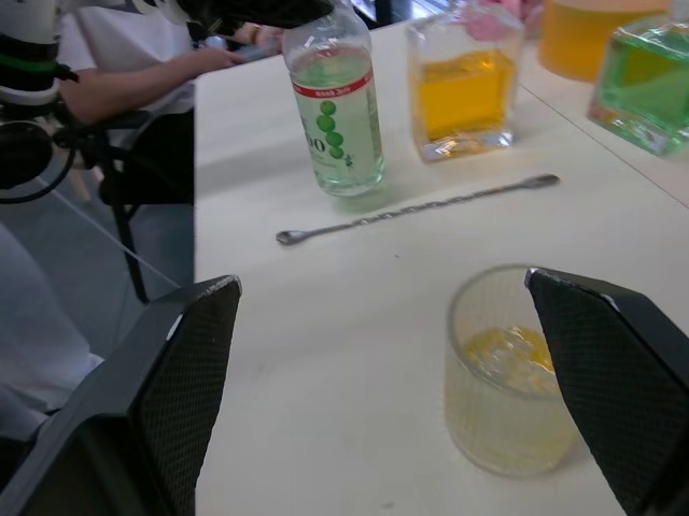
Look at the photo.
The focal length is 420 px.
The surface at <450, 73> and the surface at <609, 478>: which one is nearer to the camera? the surface at <609, 478>
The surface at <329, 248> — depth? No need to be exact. 354 mm
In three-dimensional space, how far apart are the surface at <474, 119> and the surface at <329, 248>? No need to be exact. 187 mm
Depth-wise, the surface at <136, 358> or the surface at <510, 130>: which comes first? the surface at <136, 358>
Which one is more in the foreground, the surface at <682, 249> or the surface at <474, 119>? the surface at <682, 249>
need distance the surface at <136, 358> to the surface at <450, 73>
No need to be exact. 374 mm
